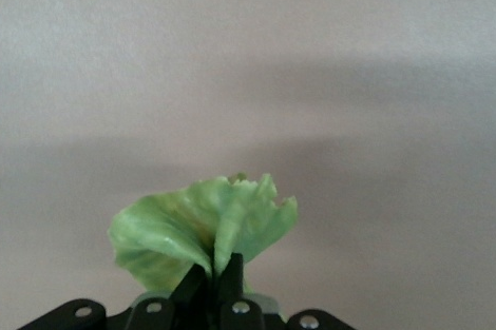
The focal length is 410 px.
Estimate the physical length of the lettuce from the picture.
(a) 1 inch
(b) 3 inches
(b) 3 inches
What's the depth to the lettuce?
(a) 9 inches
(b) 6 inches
(b) 6 inches
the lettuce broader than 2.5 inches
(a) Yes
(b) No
(b) No
